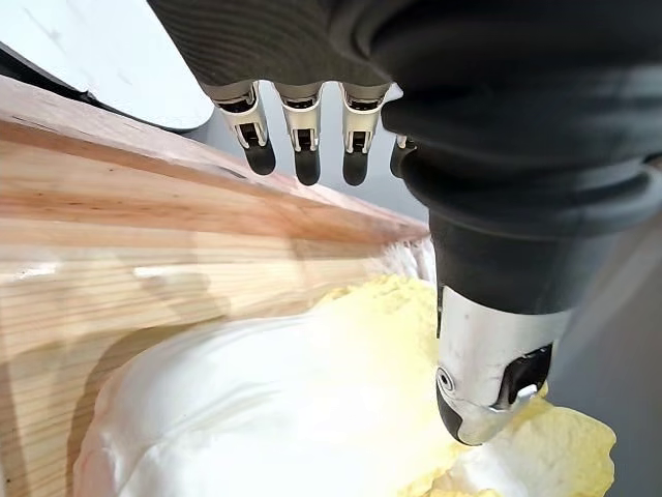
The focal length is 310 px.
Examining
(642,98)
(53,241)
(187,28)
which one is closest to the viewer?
(642,98)

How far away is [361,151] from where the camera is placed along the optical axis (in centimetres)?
16.7

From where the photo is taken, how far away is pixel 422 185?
64 mm

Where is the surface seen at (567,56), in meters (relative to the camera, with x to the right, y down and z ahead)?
(0.030, -0.026, 0.041)

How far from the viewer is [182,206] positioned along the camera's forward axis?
169 millimetres

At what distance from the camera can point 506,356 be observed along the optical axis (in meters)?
0.076

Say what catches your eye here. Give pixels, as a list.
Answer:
- cabbage (270, 415)

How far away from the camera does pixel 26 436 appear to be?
109mm

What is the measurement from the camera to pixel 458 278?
7.3 centimetres

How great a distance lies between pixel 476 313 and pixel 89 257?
0.546ft

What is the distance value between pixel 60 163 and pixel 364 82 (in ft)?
0.380

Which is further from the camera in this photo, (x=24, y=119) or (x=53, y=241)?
(x=53, y=241)

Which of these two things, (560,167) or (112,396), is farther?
(112,396)

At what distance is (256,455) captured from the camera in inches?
4.71

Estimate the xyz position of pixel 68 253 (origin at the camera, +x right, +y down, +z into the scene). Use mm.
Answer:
(-122, -2, 141)

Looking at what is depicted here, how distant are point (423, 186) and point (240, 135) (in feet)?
0.350

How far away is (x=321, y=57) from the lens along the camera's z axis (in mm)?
75

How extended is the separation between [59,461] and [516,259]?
0.536ft
